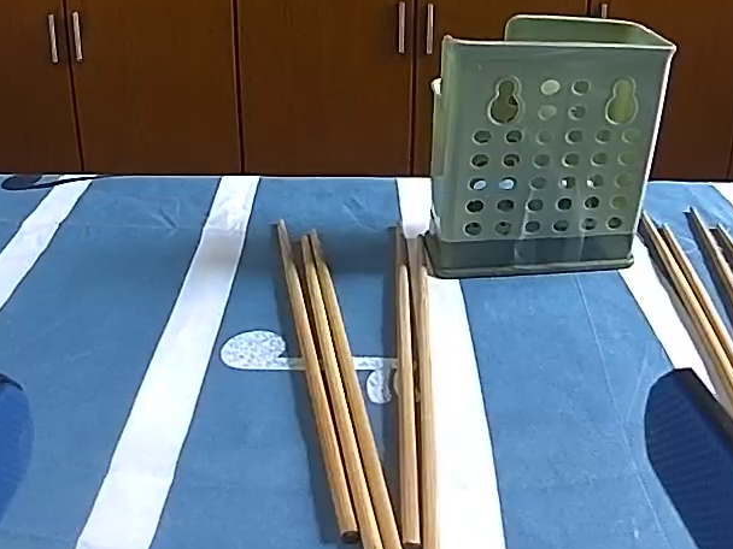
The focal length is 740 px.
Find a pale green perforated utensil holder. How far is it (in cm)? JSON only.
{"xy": [545, 146], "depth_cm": 39.8}
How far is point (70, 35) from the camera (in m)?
1.52
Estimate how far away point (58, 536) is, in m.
0.24
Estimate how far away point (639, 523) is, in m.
0.25
